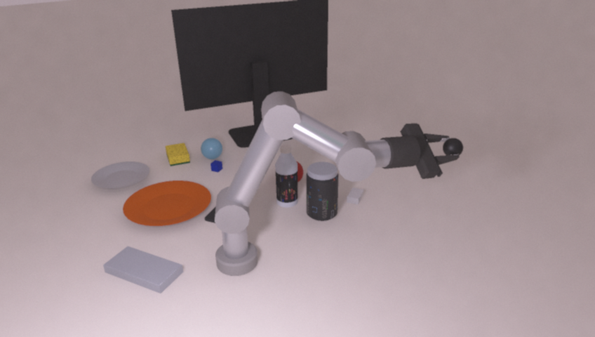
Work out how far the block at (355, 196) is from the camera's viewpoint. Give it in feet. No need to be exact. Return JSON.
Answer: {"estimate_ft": 4}
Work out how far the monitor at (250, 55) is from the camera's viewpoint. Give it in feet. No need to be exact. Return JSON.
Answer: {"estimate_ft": 5}
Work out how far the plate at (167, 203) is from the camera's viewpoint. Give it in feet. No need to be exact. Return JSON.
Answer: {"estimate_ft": 4}
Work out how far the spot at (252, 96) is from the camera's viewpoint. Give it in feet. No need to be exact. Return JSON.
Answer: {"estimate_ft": 6}
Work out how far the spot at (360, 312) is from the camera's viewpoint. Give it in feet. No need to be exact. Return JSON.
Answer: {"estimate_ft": 3}
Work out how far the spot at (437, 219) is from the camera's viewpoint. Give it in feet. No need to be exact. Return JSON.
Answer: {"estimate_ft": 4}
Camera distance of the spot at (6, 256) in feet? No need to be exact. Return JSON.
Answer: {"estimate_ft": 4}
